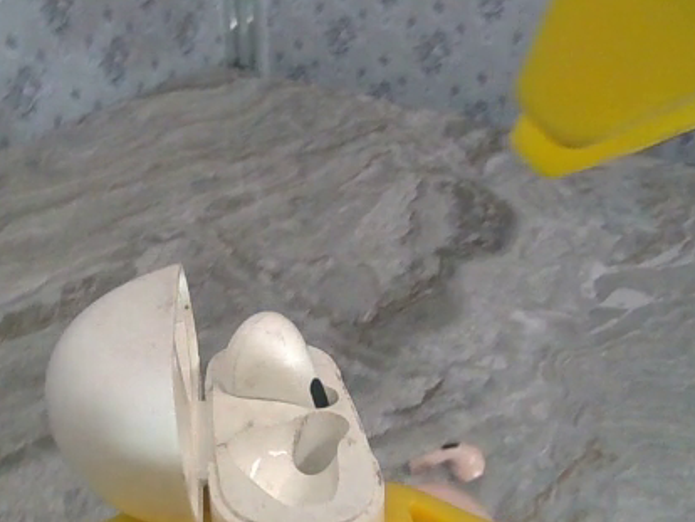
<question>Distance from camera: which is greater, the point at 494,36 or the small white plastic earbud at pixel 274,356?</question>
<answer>the point at 494,36</answer>
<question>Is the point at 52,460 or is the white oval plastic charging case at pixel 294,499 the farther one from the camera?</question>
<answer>the point at 52,460</answer>
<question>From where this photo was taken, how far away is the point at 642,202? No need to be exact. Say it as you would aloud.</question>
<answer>fifty-two centimetres</answer>
